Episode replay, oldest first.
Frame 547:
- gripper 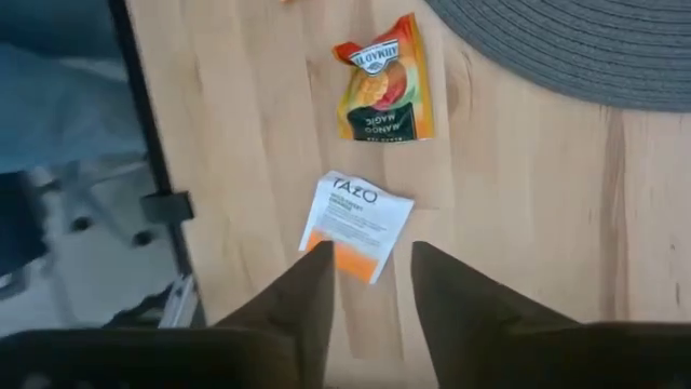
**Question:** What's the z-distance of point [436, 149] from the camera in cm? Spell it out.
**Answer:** twenty-three centimetres

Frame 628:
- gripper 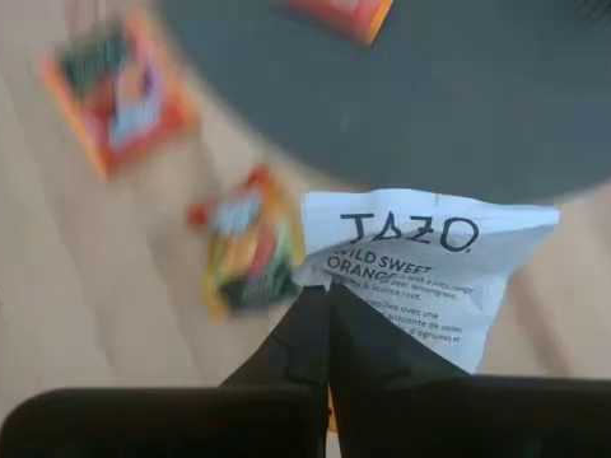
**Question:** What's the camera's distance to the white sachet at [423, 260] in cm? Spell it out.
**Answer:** ten centimetres

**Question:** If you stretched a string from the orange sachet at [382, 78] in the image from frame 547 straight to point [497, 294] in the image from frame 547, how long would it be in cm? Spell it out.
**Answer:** seventeen centimetres

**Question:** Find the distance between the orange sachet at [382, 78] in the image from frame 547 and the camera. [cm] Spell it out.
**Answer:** twenty-one centimetres

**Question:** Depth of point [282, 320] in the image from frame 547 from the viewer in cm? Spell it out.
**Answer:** six centimetres

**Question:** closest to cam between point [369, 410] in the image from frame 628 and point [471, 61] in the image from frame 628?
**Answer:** point [369, 410] in the image from frame 628

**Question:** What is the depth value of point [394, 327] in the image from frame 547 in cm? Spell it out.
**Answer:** twenty-seven centimetres

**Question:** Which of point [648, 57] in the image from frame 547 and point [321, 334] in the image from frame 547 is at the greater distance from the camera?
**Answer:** point [648, 57] in the image from frame 547

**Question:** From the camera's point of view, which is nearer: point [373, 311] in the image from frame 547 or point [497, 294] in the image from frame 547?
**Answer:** point [497, 294] in the image from frame 547

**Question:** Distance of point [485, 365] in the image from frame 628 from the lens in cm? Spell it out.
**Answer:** twenty-three centimetres

